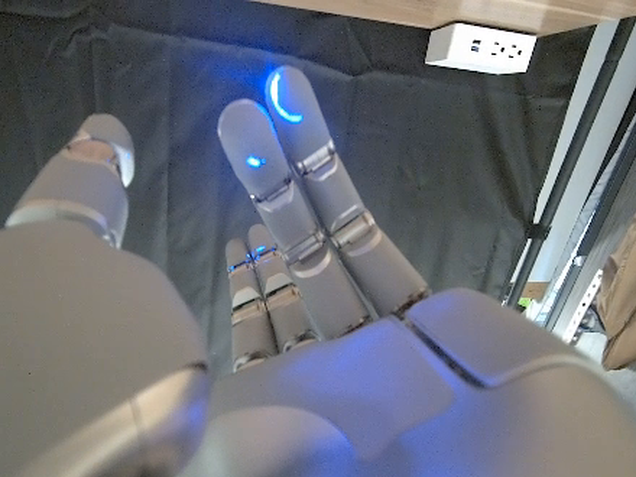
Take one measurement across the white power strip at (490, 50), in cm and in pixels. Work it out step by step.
Physical size ≈ 15.3 cm
Edges: (429, 41), (529, 56)
Apparent size = √((529 − 429)² + (56 − 41)²) = 101 px
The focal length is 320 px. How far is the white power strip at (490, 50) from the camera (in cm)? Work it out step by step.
Distance = focal length × physical size / apparent size = 320 × 15.3 / 101 = 48.5 cm
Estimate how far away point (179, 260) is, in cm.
58.8
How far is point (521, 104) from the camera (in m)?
0.567
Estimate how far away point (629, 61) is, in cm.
133.7
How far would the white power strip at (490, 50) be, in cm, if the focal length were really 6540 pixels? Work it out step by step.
Distance = focal length × physical size / apparent size = 6540 × 15.3 / 101 = 990.7 cm
